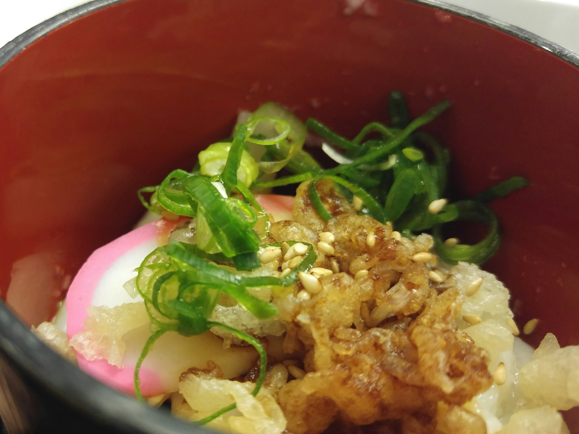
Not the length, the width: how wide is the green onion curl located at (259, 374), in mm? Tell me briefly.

Around 13 mm across.

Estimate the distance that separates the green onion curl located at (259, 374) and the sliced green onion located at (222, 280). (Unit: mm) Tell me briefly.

Looks like 16 mm.

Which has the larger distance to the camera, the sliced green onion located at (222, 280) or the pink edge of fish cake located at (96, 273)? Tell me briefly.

the pink edge of fish cake

